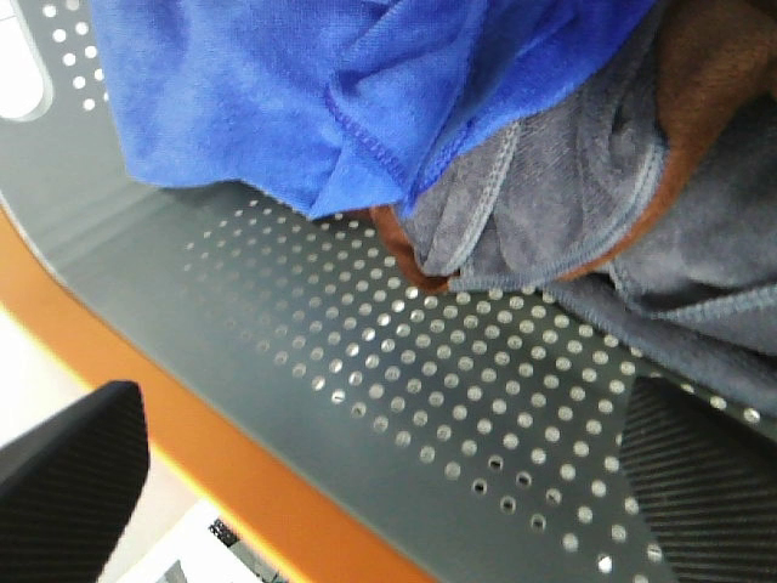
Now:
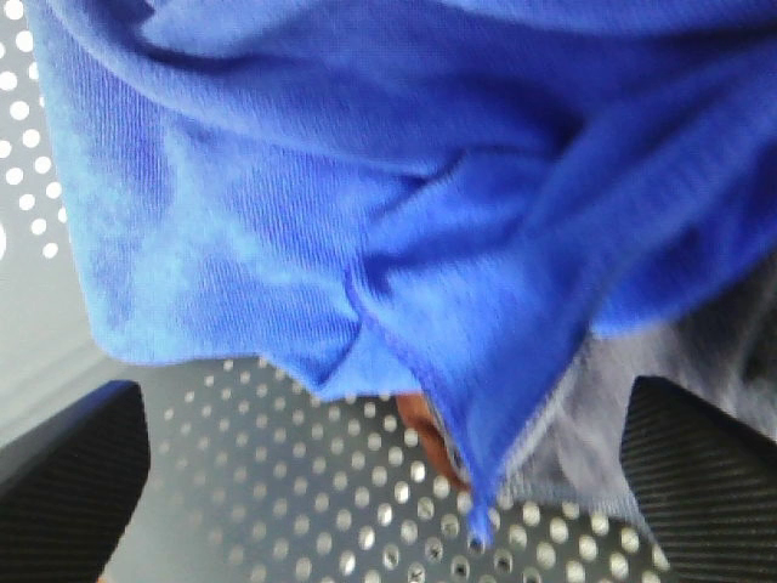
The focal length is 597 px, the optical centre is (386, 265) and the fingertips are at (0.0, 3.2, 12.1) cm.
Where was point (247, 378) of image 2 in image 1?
[254, 221]
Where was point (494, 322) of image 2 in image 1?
[433, 102]
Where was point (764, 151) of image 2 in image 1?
out of view
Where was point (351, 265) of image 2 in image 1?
[329, 80]
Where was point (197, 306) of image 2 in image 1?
[210, 132]
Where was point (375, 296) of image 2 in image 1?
[347, 98]
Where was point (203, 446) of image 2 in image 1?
[219, 267]
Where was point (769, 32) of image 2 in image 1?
out of view
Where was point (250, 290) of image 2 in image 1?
[252, 117]
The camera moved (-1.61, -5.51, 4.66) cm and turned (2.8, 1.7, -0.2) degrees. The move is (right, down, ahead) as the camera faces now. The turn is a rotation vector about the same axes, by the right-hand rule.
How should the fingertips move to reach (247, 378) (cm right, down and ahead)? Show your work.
Match in image 1: (254, 221)
Lens distortion: small
Corrected for the turn = (254, 221) rotated by (-2.8, -1.7, 0.2) degrees = (236, 250)
Parallax in y = 250 - 378 = -128 px
Pixels from centre = 250 - 265 = -15 px
Depth = (focal length * move down - pixels from centre * move ahead) / parallax = (597 * (-5.51) - (-15) * 4.66) / (-128) = (-3289.47 - (-69.9)) / (-128) = -3219.57 / (-128) = 25.2 cm
Right of the camera = (x - centre x) * depth / focal length = (247 - 386) * 25.2 / 597 = -5.9 cm
Down from the camera = (y - centre y) * depth / focal length = (378 - 265) * 25.2 / 597 = 4.8 cm
Offset = (right, down, depth) - fingertips = (-5.9, 4.8, 25.2) - (0.0, 3.2, 12.1) = (-5.9, 1.6, 13.1) cm
Between the fingers? no
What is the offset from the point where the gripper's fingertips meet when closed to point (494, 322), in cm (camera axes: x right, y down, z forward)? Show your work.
Match in image 1: (433, 102)
Lens distortion: small
Corrected for the turn = (433, 102) rotated by (-2.8, -1.7, 0.2) degrees = (415, 133)
Parallax in y = 133 - 322 = -189 px
Pixels from centre = 133 - 265 = -132 px
Depth = (focal length * move down - pixels from centre * move ahead) / parallax = (597 * (-5.51) - (-132) * 4.66) / (-189) = (-3289.47 - (-615.12)) / (-189) = -2674.35 / (-189) = 14.2 cm
Right of the camera = (x - centre x) * depth / focal length = (494 - 386) * 14.2 / 597 = 2.6 cm
Down from the camera = (y - centre y) * depth / focal length = (322 - 265) * 14.2 / 597 = 1.4 cm
Offset = (right, down, depth) - fingertips = (2.6, 1.4, 14.2) - (0.0, 3.2, 12.1) = (2.6, -1.8, 2.1) cm
Between the fingers? no
